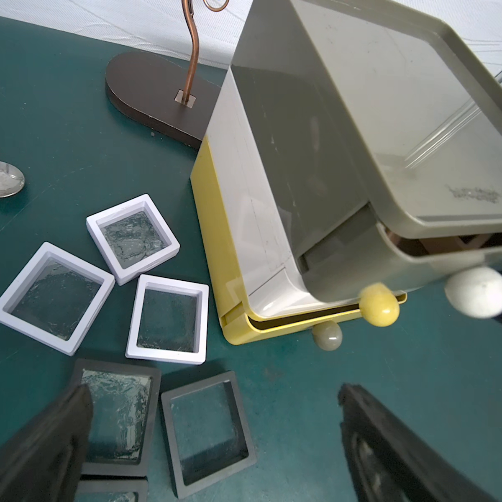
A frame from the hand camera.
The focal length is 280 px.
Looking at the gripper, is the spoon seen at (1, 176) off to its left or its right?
left

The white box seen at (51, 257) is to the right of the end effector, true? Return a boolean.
false

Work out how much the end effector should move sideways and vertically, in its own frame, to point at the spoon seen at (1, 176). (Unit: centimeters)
20.4 to the left; 2.1 up

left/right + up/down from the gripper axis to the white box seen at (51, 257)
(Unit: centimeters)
14.8 to the left; 3.6 down

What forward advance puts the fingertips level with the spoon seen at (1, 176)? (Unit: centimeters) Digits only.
20.2

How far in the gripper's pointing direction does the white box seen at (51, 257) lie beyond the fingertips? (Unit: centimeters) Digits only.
15.8

